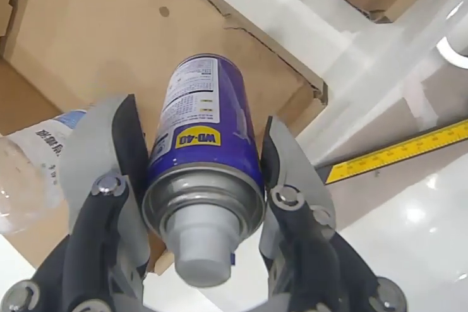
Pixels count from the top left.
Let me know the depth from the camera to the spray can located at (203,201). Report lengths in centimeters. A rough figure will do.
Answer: 10 cm.
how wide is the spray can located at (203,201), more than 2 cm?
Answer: Yes.
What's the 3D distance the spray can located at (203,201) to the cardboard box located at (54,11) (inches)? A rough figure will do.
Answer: 11 in.
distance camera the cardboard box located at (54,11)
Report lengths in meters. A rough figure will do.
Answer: 0.30 m.
